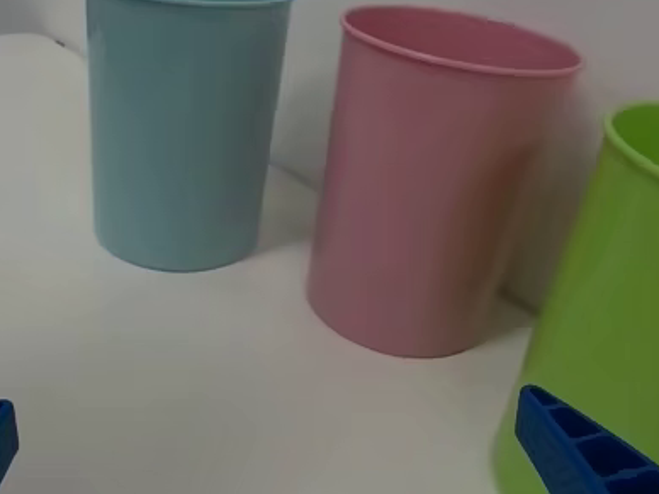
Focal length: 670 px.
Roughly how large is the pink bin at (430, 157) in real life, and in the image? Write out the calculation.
Physical size ≈ 26.4 cm
Edge pixels: (413, 356), (466, 15)
Size in pixels = √((466 - 413)² + (356 - 15)²) = 345 px
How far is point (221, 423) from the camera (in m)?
0.413
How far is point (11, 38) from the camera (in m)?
1.064
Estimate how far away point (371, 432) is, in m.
0.422
